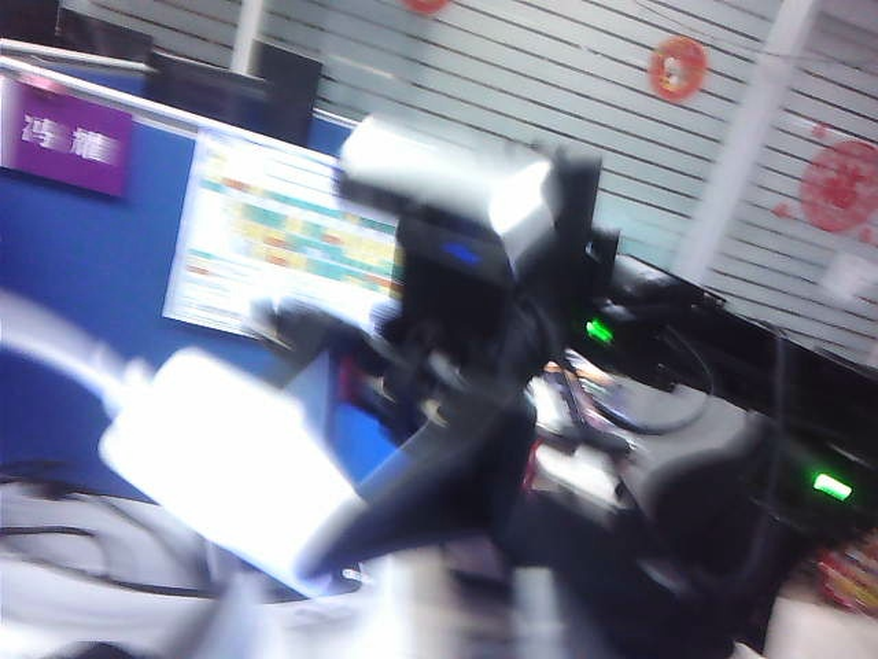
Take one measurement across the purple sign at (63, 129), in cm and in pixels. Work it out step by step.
Physical size ~ 7.6 cm
Edge pixels: (51, 177), (72, 96)
Size in pixels = sqrt((72 - 51)**2 + (177 - 96)**2) = 84 px
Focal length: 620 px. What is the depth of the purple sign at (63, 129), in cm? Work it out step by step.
Distance from the camera = focal length * physical size / size in pixels = 620 * 7.6 / 84 = 56.1 cm
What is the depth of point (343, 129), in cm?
149.8
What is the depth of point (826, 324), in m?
1.731
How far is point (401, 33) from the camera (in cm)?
146.5
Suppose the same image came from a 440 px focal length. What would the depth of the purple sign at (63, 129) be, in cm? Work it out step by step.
Distance from the camera = focal length * physical size / size in pixels = 440 * 7.6 / 84 = 39.8 cm
